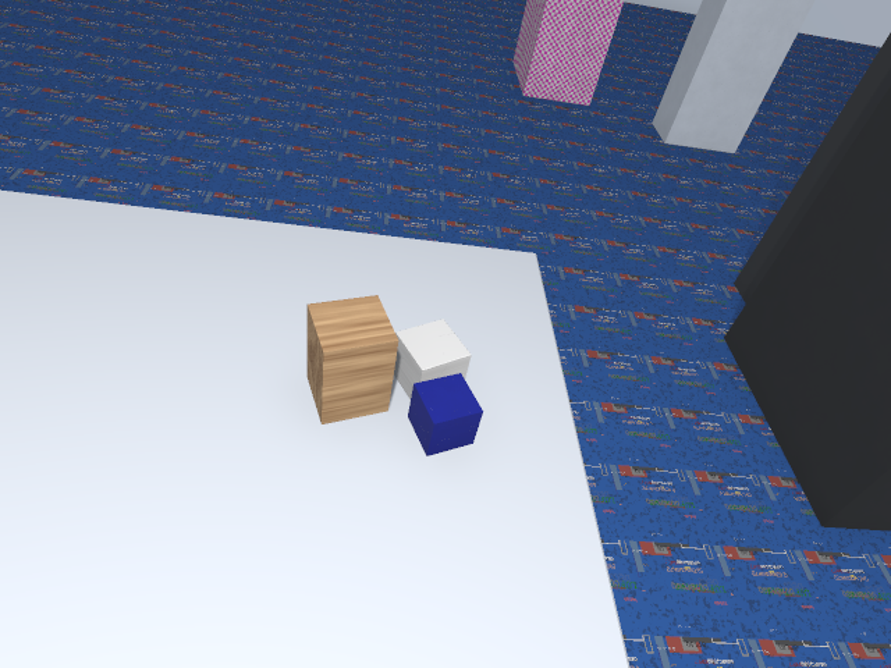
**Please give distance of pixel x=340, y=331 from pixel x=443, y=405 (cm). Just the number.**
8.1

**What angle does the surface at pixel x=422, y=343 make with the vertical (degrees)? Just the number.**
90

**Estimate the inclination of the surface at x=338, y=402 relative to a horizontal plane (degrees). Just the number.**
90

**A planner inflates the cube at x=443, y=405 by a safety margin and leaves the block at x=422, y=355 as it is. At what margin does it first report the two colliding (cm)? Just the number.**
0.6

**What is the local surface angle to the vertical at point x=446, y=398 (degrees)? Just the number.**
90

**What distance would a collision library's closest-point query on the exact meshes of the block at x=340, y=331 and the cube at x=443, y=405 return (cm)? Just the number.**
1.4

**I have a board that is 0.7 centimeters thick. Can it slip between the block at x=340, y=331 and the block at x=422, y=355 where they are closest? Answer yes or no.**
Yes.

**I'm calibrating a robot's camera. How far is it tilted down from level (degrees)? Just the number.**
43

